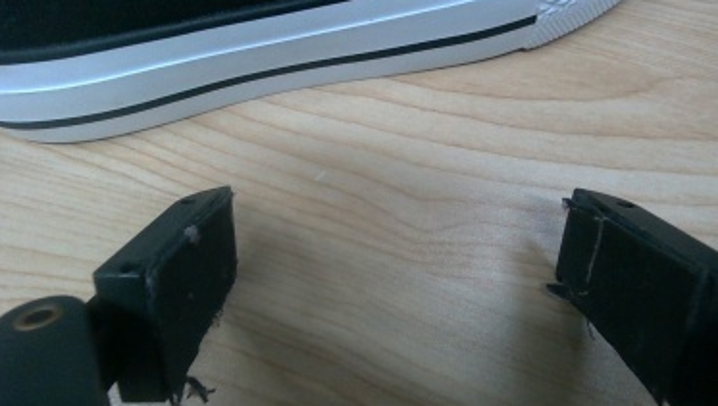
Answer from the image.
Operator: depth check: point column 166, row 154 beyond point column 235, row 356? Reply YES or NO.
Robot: YES
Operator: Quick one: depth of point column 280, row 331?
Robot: approx. 96 millimeters
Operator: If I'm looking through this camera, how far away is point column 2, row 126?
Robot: approx. 107 millimeters
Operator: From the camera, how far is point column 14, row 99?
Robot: approx. 98 millimeters
